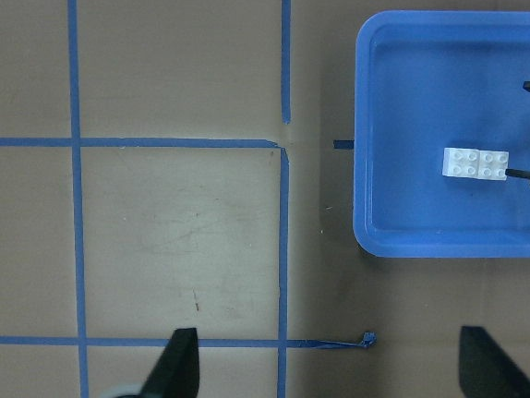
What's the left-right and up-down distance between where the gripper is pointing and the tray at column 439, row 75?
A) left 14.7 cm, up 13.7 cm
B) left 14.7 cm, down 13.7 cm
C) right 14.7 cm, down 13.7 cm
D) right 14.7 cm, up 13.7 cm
D

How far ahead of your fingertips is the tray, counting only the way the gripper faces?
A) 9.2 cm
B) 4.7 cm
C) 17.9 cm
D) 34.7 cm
D

